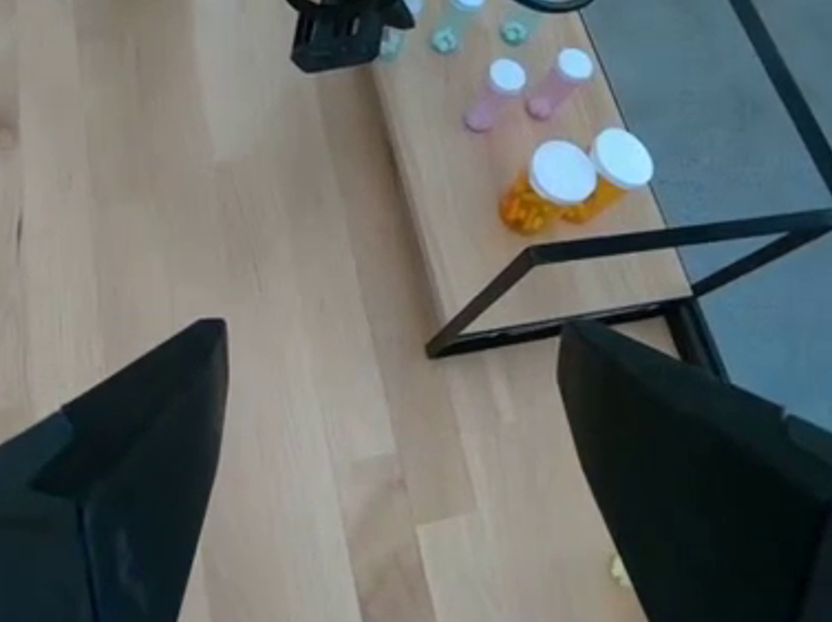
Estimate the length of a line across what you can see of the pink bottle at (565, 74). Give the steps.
Actual span: about 6.3 cm
Edges: (529, 111), (586, 54)
Span in the image = sqrt((586 - 529)^2 + (111 - 54)^2) = 81 px
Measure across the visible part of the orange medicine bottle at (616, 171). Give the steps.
Actual span: about 5.8 cm
Edges: (599, 212), (632, 135)
Span in the image = sqrt((632 - 599)^2 + (212 - 135)^2) = 84 px
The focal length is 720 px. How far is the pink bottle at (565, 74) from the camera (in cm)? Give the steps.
Depth = focal length * actual span / span in the image = 720 * 6.3 / 81 = 56.0 cm
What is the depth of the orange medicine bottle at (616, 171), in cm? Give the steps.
Depth = focal length * actual span / span in the image = 720 * 5.8 / 84 = 49.7 cm
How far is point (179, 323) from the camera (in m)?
0.504
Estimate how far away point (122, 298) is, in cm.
50.4
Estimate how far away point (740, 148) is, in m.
1.710
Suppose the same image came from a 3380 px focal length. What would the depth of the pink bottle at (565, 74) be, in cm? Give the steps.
Depth = focal length * actual span / span in the image = 3380 * 6.3 / 81 = 262.9 cm
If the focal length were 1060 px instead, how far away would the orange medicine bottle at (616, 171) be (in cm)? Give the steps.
Depth = focal length * actual span / span in the image = 1060 * 5.8 / 84 = 73.2 cm
